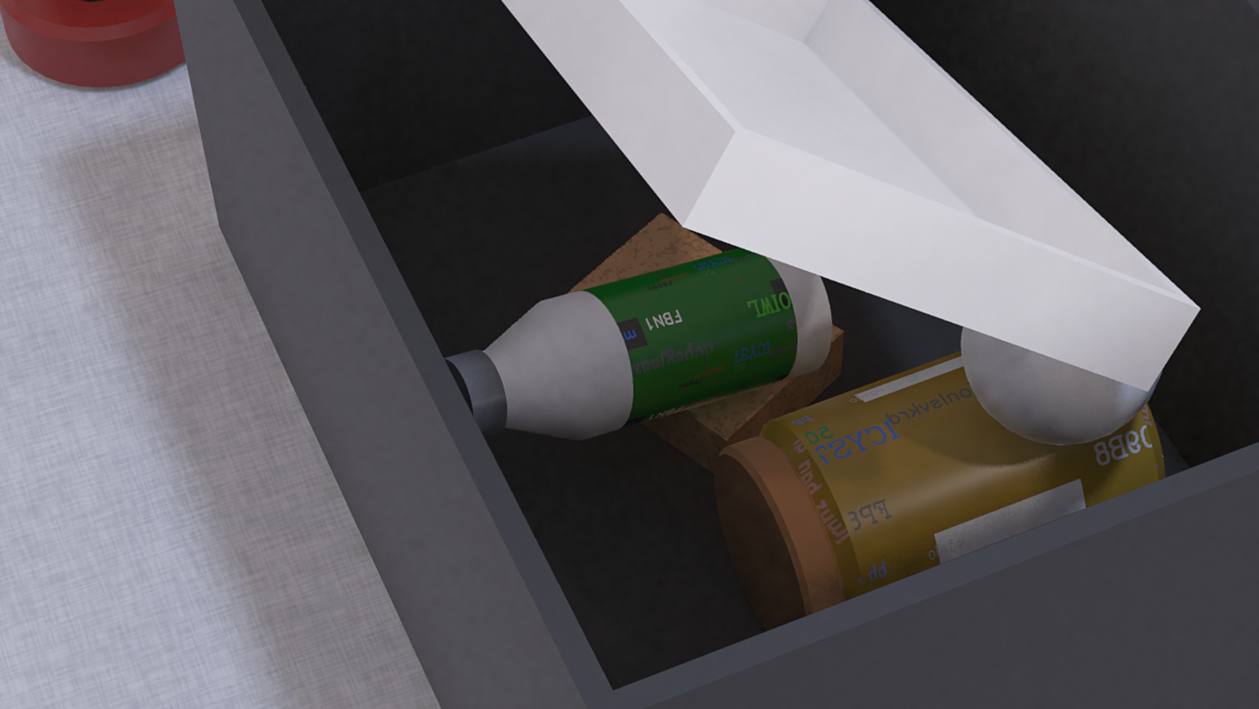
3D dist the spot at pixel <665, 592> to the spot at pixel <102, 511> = 21.3cm.
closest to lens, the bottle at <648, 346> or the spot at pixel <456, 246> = The bottle at <648, 346>.
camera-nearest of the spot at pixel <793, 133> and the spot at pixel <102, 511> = The spot at pixel <793, 133>.
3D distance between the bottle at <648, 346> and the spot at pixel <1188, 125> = 19.9cm.
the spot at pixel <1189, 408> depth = 99.3cm.
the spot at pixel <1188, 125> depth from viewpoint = 92.0cm.
